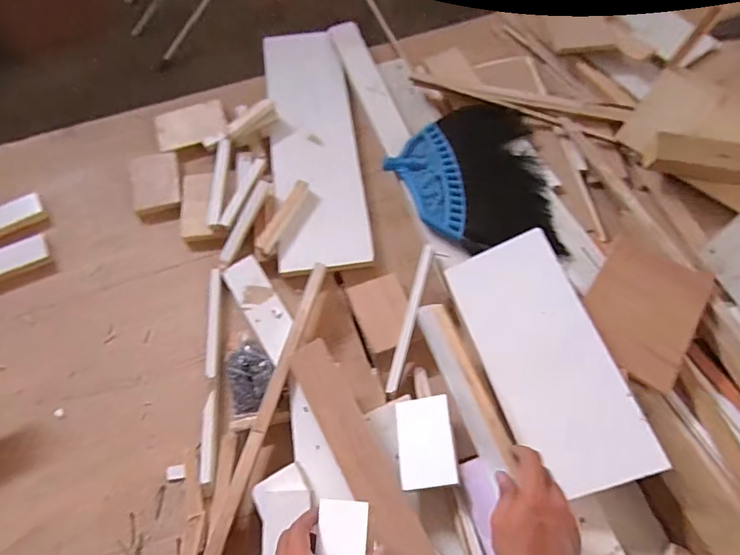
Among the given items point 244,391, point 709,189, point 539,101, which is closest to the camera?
point 244,391

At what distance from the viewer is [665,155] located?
29.13 inches

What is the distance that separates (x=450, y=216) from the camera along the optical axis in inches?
28.60

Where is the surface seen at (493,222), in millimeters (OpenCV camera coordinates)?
(189, -85, 727)

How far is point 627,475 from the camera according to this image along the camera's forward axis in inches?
21.27

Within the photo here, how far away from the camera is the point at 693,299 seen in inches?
25.82

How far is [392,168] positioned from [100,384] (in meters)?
0.54

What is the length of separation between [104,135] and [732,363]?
1.03 meters

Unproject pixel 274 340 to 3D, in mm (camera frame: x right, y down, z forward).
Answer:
(-137, 90, 678)

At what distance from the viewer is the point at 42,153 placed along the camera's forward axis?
807 millimetres

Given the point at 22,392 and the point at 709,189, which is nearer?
the point at 22,392

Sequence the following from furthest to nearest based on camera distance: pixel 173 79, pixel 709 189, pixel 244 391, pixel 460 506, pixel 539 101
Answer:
pixel 173 79 → pixel 539 101 → pixel 709 189 → pixel 244 391 → pixel 460 506

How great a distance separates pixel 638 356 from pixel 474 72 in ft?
1.91

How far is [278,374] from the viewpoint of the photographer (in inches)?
25.13

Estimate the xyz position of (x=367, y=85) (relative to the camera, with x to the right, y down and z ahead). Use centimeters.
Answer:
(-0.5, -34.5, 85.6)

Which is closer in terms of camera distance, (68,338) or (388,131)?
(68,338)

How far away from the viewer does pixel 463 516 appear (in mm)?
566

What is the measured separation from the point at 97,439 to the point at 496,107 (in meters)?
0.81

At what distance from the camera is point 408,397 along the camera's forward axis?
25.81 inches

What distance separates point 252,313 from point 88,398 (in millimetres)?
252

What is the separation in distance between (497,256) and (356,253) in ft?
0.70

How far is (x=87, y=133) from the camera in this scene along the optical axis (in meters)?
0.83

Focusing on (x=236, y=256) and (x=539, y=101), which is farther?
(x=539, y=101)
